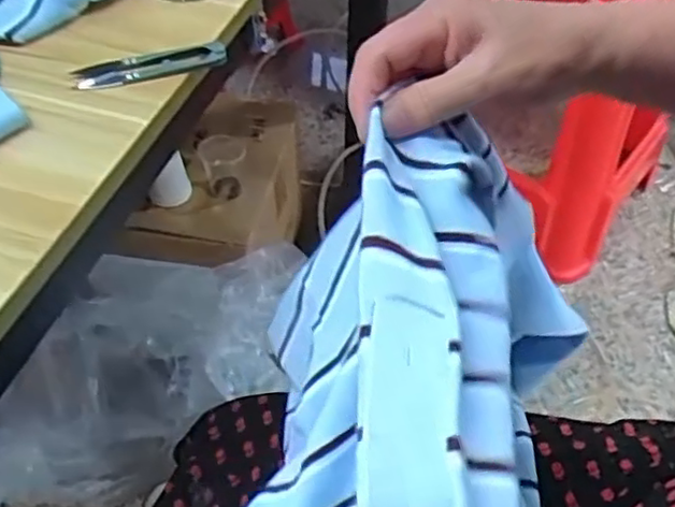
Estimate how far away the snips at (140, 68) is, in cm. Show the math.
Edge pixels: (75, 80), (227, 52)
Actual span ≈ 10.5 cm
Span in pixels = sqrt((227 - 75)^2 + (80 - 52)^2) = 155 px
Focal length ≈ 710 px
Distance = focal length * actual span / span in pixels = 710 * 10.5 / 155 = 48.1 cm
